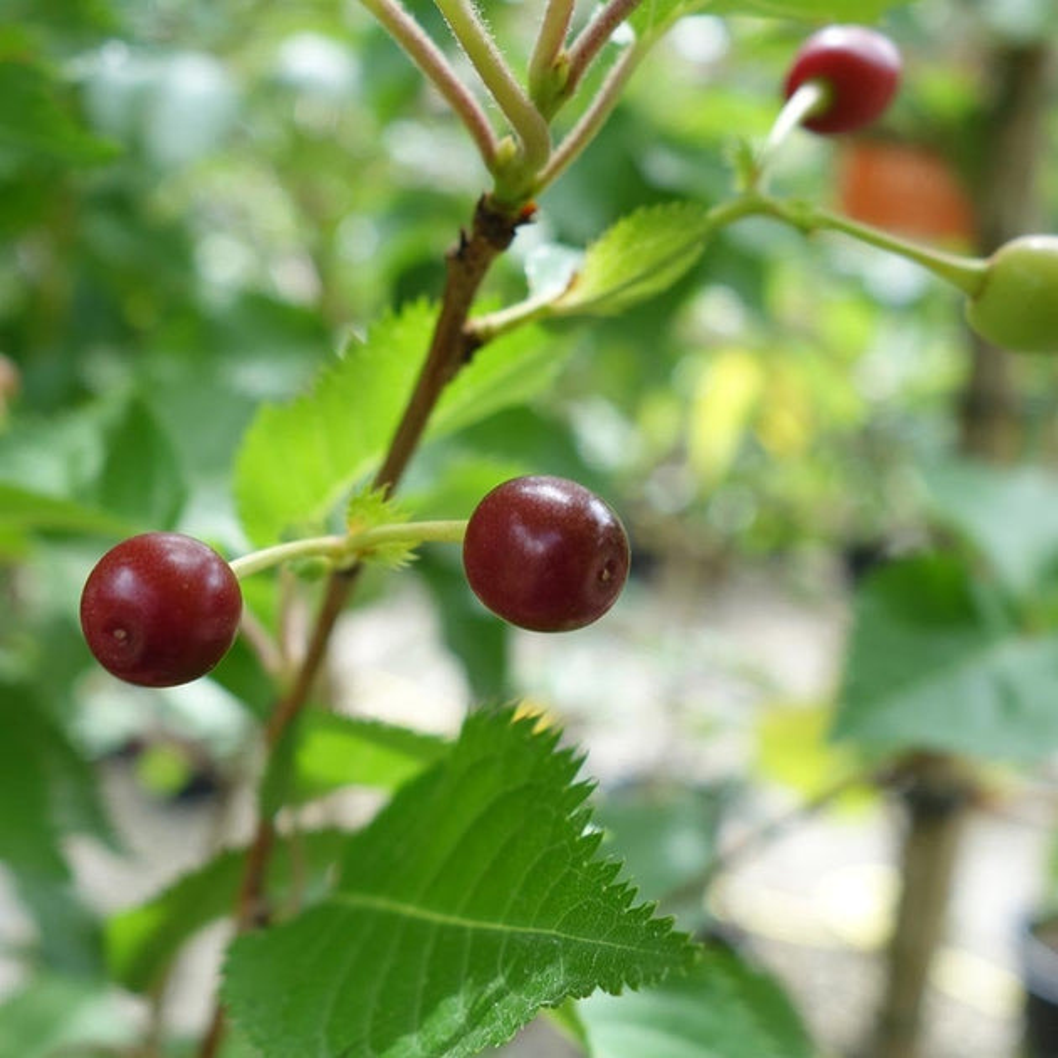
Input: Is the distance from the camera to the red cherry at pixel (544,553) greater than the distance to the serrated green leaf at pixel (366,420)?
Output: No.
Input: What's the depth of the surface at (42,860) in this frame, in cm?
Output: 22.7 centimetres.
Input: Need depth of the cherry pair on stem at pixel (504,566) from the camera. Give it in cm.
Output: 13.9 centimetres.
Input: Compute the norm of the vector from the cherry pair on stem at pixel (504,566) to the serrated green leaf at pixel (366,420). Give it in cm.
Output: 5.7 centimetres.
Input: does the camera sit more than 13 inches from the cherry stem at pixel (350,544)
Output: No.
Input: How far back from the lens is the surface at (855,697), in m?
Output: 0.285 metres.
